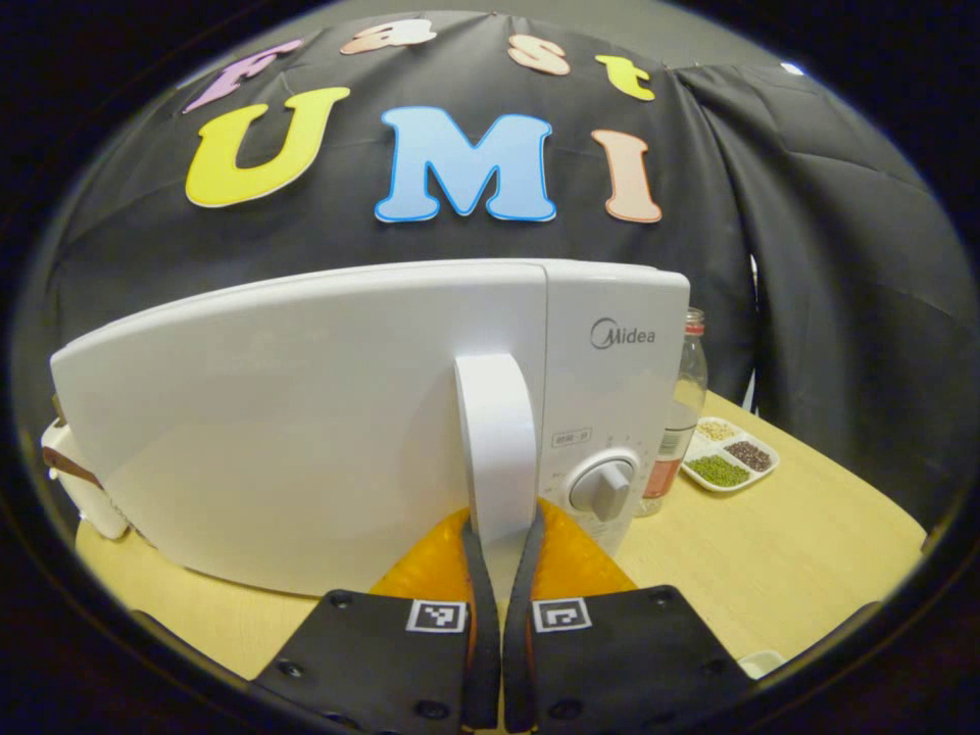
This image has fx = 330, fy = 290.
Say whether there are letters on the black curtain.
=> Yes, there are colourful letters on the black curtain.
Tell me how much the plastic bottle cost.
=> Can't tell from the photo.
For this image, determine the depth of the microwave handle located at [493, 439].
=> 3.9 inches.
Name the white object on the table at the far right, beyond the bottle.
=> It is a divided dish holding what look like different beans or grains.
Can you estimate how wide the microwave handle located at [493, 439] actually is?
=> 0.9 inches.
